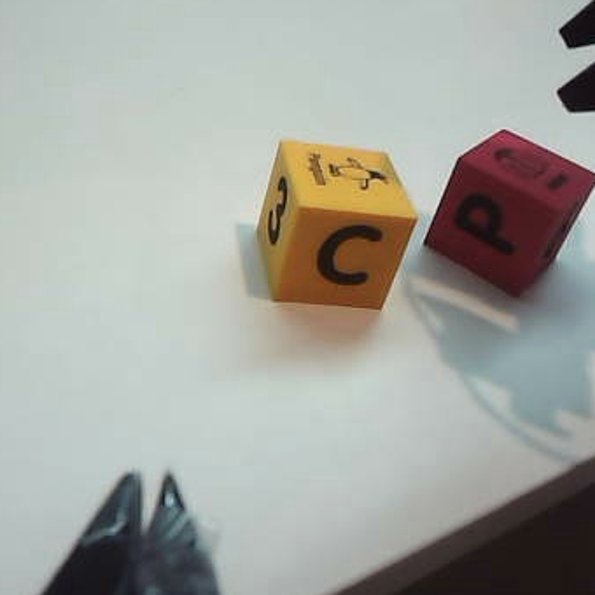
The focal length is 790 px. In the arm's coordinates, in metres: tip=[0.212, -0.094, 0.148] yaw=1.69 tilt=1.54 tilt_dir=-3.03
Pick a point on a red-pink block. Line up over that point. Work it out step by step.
Red-pink block: pixel (513, 198)
Where the gripper would land: below the image
Offset right in the image ≈ 0.149 m
Offset up in the image ≈ 0.241 m
Image right, in the arm's axes = (cos(yaw), sin(yaw)) = (cos(1.69), sin(1.69)) = (-0.119, 0.993)
Image up, in the arm's axes = (-sin(yaw), cos(yaw)) = (-0.993, -0.119)
Move = offset right × image right + offset up × image up = 0.149 × (-0.119, 0.993) + 0.241 × (-0.993, -0.119) = (-0.257, 0.119) m
Goal = tip + move = (0.212, -0.094) + (-0.257, 0.119) = (-0.045, 0.025) m
Distance to move = √((-0.257)² + 0.119²) = 0.283 m
Lined up before the move (within 0.02 m)? 0.283 ≥ 0.02, so no
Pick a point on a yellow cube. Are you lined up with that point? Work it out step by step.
Yellow cube: pixel (338, 216)
Where the gripper would land: below the image
Offset right in the image ≈ 0.065 m
Offset up in the image ≈ 0.204 m
Image right, in the arm's axes = (cos(yaw), sin(yaw)) = (cos(1.69), sin(1.69)) = (-0.119, 0.993)
Image up, in the arm's axes = (-sin(yaw), cos(yaw)) = (-0.993, -0.119)
Move = offset right × image right + offset up × image up = 0.065 × (-0.119, 0.993) + 0.204 × (-0.993, -0.119) = (-0.210, 0.040) m
Goal = tip + move = (0.212, -0.094) + (-0.210, 0.040) = (0.002, -0.054) m
Distance to move = √((-0.210)² + 0.040²) = 0.214 m
Lined up (within 0.02 m)? 0.214 ≥ 0.02, so no
